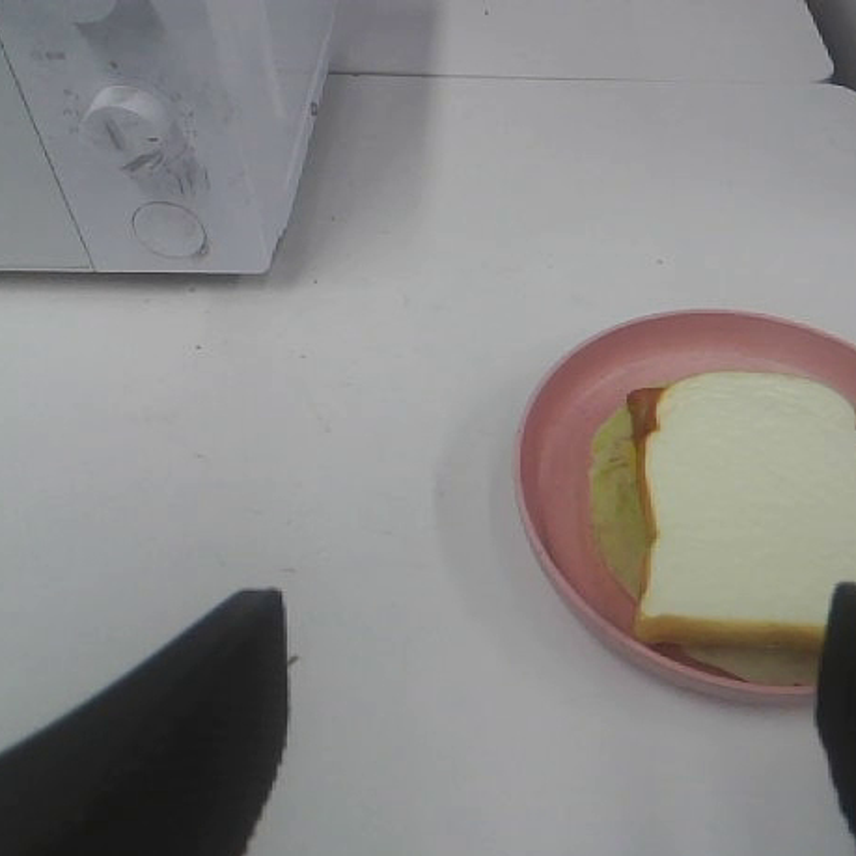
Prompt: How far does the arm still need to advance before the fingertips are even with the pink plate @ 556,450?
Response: Looks like 30.5cm.

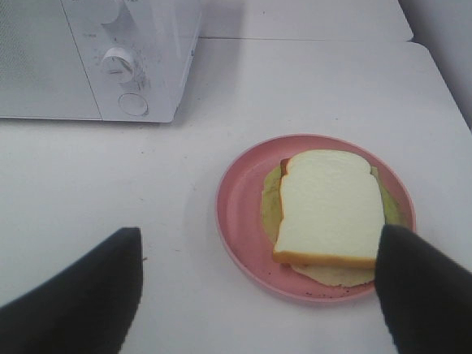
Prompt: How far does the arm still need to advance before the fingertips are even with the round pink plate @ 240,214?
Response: Looks like 29.1cm.

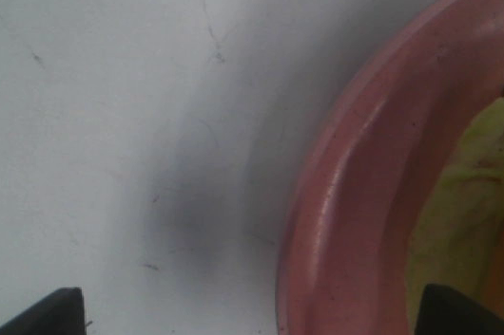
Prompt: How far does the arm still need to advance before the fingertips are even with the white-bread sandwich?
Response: Looks like 3.9cm.

